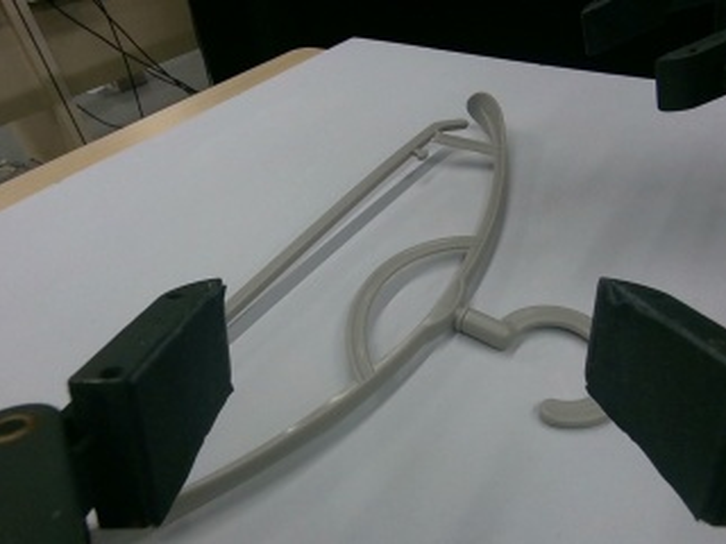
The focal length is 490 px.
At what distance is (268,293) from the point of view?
0.28m

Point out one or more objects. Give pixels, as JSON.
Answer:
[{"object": "hanger", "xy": [479, 325]}]

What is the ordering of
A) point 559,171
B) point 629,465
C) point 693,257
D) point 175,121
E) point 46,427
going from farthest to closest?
1. point 175,121
2. point 559,171
3. point 693,257
4. point 629,465
5. point 46,427

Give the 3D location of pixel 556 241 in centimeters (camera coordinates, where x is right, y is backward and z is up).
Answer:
(11.7, -29.4, 1.9)

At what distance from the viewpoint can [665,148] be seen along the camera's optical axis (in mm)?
365

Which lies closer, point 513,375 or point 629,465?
point 629,465

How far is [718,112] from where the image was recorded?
40.1cm

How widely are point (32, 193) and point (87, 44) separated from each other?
1349mm

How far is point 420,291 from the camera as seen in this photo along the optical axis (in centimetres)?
27.2

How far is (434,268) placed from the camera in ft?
0.93

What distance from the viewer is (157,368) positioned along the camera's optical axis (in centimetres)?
7.0

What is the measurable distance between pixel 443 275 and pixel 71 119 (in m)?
1.62

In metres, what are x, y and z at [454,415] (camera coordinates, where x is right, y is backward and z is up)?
(0.040, -0.212, -0.062)

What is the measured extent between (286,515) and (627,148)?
34.8 centimetres

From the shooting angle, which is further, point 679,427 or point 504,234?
point 504,234

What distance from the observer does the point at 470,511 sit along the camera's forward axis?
18.1 cm

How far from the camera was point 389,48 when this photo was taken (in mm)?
581

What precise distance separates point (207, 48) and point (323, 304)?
134.6 cm
